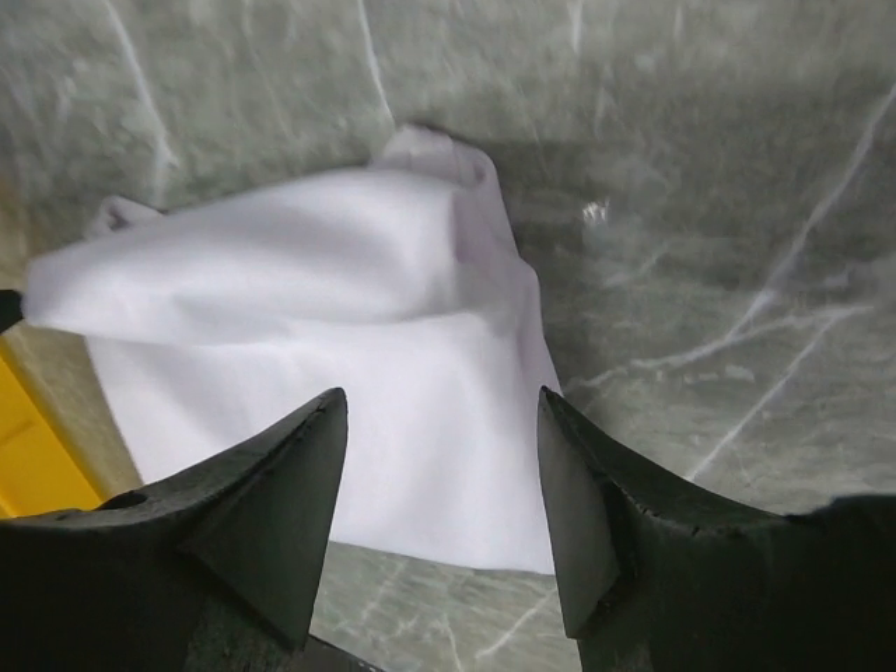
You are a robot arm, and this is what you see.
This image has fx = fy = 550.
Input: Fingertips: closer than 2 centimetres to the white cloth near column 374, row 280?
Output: Nope
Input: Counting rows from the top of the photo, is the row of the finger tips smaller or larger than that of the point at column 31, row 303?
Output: Larger
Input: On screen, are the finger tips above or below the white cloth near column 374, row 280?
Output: Below
